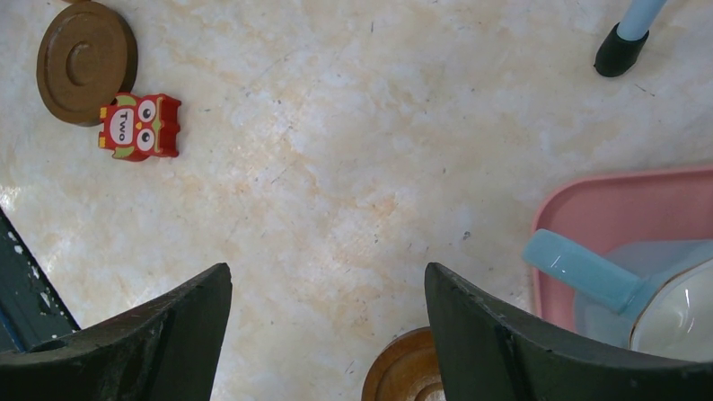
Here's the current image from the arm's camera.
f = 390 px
> How far do I shift left or right to line up with the pink tray seen at (622, 202)? No need to be exact.
Right 17cm.
> How far forward until the jaws are level with the pink tray seen at (622, 202)? No need to be exact.
7cm.
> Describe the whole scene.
A pale, marbled tabletop is seen from above, with two dark gripper fingers reaching in from the bottom edge. A round brown wooden piece and a red owl-shaped toy block are at the upper left, and another round brown wooden piece is partly visible at the bottom between the fingers. On the right, a pink tray holds a light blue cup-like item with a handle, and a light blue rod with a dark tip pokes in at the top.
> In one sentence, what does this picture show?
Two dark gripper fingers hang over a light marbled surface with a red owl-shaped toy, round brown wooden pieces and a pink tray holding a light blue handled item.
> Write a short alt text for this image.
Gripper above a marbled tabletop with an owl toy, round wooden pieces and a pink tray.
